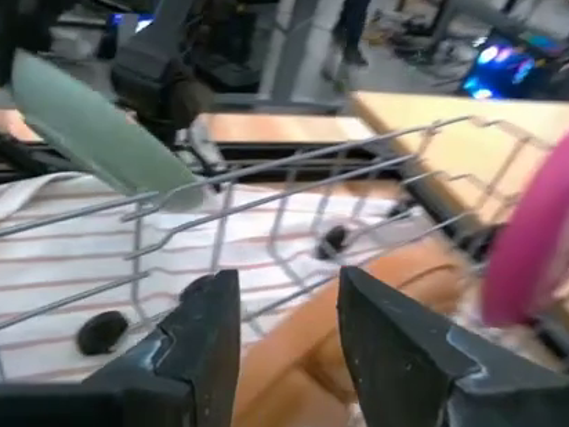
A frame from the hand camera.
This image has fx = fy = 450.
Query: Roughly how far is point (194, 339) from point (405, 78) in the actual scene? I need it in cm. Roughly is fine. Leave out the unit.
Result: 308
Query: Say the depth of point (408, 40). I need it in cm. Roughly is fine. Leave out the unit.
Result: 329
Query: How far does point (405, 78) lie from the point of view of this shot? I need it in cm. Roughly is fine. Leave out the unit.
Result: 291
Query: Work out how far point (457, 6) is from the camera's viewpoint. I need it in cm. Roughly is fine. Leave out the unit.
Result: 293
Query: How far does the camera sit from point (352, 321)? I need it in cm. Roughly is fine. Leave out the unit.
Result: 9
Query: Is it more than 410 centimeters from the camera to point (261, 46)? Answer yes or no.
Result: No.
